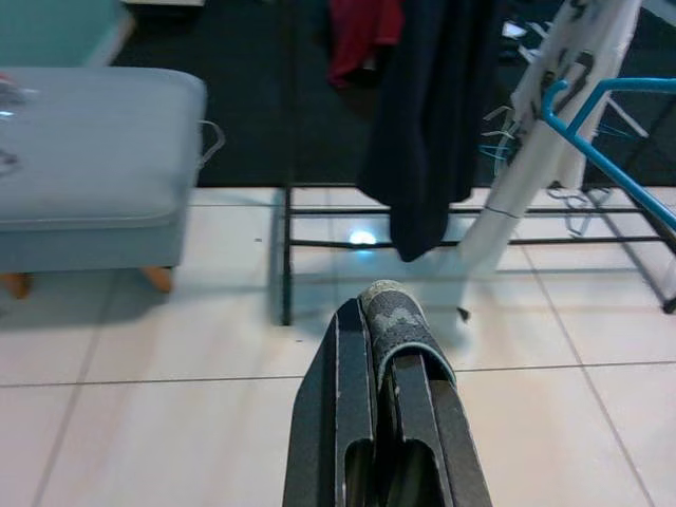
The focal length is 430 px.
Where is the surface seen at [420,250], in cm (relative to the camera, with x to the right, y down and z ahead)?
(16.7, 0.1, 90.7)

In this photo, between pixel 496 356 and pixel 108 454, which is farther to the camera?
pixel 496 356

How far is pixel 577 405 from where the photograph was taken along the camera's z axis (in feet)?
3.12

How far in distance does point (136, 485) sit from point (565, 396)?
903 mm

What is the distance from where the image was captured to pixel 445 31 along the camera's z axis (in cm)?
61.3

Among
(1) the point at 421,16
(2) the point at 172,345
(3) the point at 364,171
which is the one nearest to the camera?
(1) the point at 421,16

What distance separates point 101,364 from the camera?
36.21 inches

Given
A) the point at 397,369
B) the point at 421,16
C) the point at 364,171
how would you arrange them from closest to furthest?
the point at 397,369 < the point at 421,16 < the point at 364,171

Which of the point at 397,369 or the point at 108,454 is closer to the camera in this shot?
the point at 397,369

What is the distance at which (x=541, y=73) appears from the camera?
790 millimetres

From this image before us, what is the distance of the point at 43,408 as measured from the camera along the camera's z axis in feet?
2.81

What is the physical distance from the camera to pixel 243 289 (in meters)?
1.09

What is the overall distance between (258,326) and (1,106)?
71.9 cm

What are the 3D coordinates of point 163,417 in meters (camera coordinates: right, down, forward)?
(-0.359, 0.337, 0.857)

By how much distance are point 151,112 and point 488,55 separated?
70.4 cm

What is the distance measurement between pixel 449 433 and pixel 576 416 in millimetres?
1051

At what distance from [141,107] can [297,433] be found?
3.426 feet

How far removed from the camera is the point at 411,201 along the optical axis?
0.75 metres

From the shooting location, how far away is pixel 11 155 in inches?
31.51

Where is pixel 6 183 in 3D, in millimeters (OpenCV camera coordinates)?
(-601, -120, 765)

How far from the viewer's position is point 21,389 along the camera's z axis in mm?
876

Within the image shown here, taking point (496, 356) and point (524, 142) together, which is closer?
point (524, 142)

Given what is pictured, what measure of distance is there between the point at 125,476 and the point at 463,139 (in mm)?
882
